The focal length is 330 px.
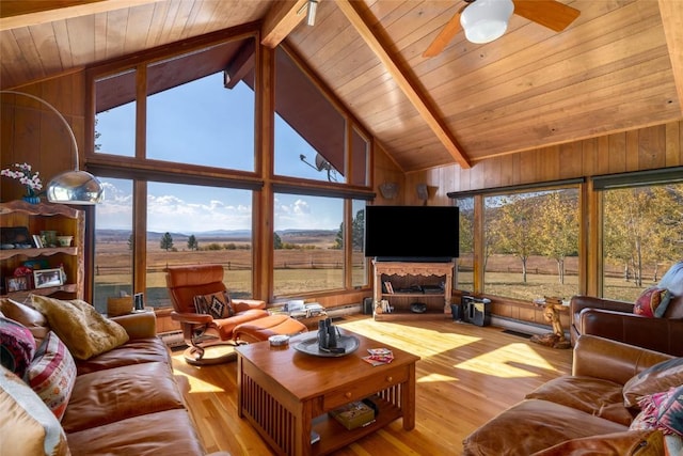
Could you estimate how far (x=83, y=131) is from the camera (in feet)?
11.7

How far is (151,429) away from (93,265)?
9.42ft

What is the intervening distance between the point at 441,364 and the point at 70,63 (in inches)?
189

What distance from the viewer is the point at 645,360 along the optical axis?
181 centimetres

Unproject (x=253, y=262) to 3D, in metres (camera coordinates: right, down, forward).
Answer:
(-1.23, 0.48, 4.66)

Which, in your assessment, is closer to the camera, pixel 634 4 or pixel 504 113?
pixel 634 4

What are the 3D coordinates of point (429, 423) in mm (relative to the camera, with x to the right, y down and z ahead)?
(617, 1368, 2330)

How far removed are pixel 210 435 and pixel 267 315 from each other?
152 cm

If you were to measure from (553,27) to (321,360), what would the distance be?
9.33ft

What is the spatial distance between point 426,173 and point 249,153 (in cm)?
307

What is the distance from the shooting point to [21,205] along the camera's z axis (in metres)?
2.77

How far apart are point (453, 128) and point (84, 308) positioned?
4662 millimetres

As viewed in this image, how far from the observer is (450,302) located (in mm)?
5238

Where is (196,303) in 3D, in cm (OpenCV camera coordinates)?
(-152, 80, 350)

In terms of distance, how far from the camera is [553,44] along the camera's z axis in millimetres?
3205

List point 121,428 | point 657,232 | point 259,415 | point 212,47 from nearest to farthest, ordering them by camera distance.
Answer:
point 121,428 → point 259,415 → point 657,232 → point 212,47

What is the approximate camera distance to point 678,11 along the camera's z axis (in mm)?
2400

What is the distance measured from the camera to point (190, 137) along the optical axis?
425 cm

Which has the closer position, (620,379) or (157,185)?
(620,379)

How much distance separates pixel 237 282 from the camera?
15.0 ft

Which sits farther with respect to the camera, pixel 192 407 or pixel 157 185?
pixel 157 185

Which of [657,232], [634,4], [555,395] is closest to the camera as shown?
[555,395]

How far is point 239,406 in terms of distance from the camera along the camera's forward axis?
2.39 meters
